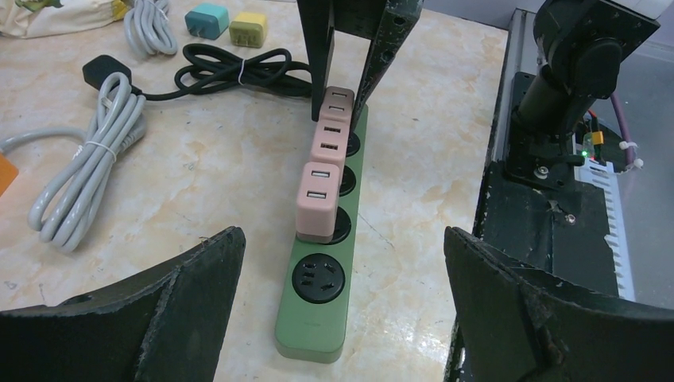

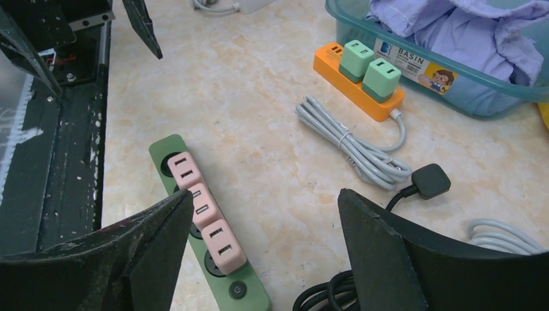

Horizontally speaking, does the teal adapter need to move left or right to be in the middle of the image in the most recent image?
left
